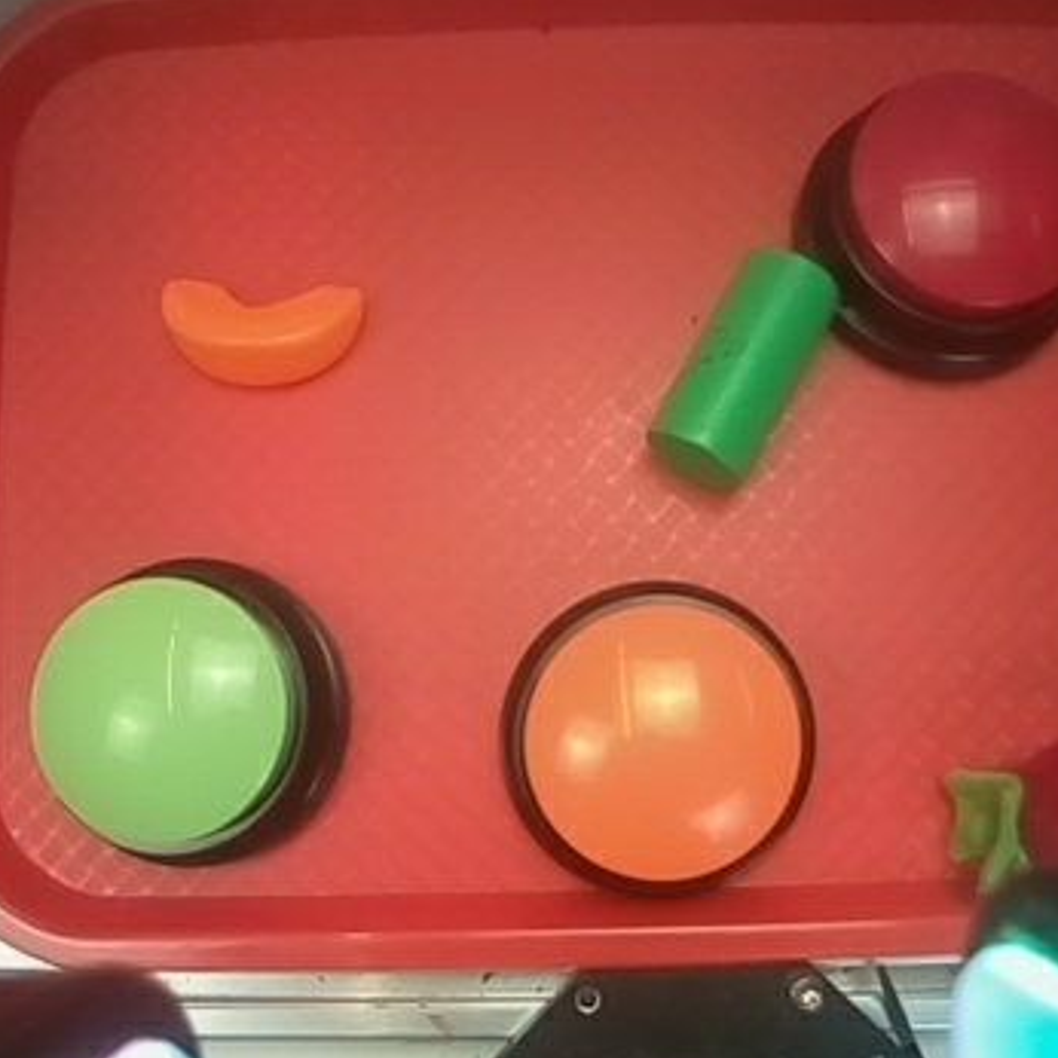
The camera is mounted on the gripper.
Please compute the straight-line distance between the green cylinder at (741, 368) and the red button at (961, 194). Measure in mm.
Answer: 77
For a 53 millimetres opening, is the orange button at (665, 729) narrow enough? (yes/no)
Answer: no
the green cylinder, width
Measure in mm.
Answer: 31
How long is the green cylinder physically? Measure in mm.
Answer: 69
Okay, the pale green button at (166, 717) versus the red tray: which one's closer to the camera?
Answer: pale green button
